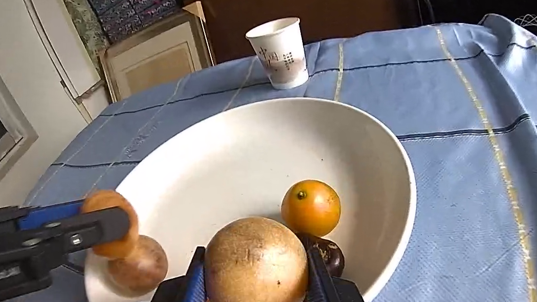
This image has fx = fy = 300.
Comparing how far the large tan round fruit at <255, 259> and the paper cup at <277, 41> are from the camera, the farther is the paper cup.
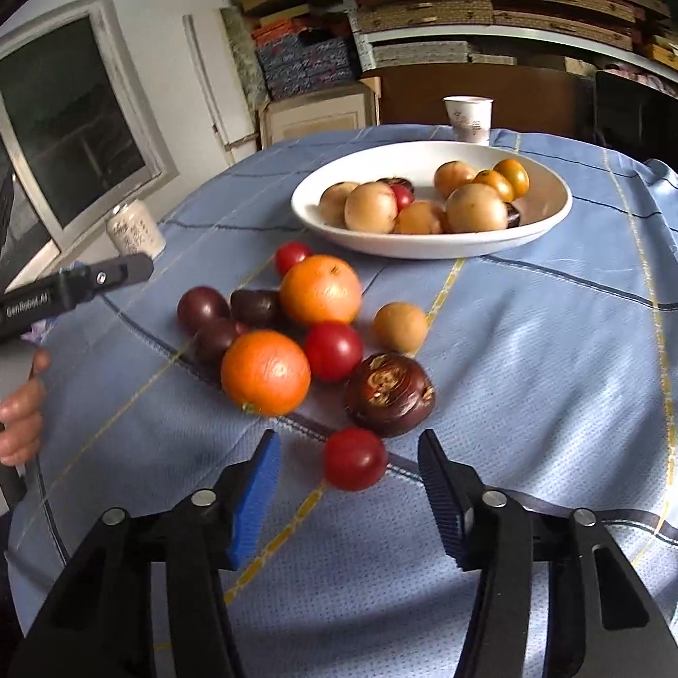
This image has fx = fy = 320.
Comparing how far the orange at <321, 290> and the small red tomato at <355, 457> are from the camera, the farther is the orange.
